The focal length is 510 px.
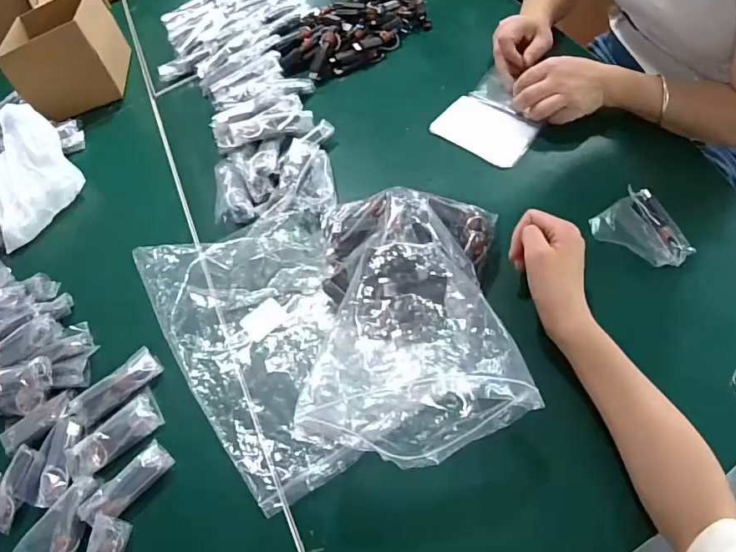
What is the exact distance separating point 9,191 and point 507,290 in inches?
24.38

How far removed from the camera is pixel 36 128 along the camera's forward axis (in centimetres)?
56.8

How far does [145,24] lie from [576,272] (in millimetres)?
936

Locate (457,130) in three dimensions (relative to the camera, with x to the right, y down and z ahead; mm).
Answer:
(108, -166, 574)

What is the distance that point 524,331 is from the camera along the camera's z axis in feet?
1.428

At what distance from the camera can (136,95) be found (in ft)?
2.346

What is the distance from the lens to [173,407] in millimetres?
431

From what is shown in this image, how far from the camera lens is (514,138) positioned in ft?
1.835

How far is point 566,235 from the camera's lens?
0.414 m

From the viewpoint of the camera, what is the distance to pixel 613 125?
0.564 m

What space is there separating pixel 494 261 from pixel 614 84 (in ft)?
0.875

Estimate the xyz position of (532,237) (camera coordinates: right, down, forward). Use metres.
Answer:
(0.141, -0.032, 0.421)

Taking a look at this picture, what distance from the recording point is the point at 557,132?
56.3 centimetres

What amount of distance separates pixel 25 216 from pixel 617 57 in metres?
0.896

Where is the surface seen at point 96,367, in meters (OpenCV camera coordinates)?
(-0.270, 0.095, 0.460)

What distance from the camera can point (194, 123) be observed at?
64.7 centimetres

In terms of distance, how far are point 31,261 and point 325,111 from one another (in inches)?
16.87

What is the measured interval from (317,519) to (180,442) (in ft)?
0.462
